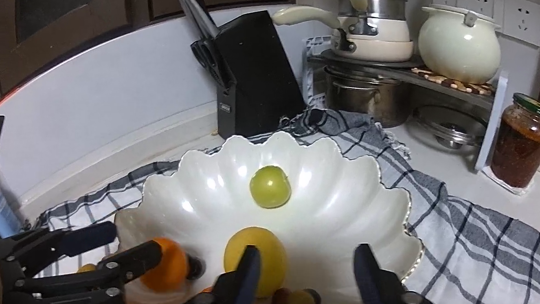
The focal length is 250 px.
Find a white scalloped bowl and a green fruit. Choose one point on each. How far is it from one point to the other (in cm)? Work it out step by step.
White scalloped bowl: at (340, 206), depth ~ 28.1 cm
Green fruit: at (270, 188), depth ~ 27.6 cm
Gap in the image plane ~ 8.1 cm
Depth gap = 28.1 - 27.6 = 0.5 cm
Total distance = sqrt(gap in the image plane**2 + depth gap**2) = sqrt(8.1**2 + 0.5**2) = 8.1 cm
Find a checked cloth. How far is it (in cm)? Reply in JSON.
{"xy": [485, 258], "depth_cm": 22.4}
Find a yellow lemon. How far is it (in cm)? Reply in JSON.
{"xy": [272, 250], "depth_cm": 19.4}
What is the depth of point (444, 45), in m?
0.320
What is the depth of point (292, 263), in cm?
24.2
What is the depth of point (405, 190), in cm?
21.7
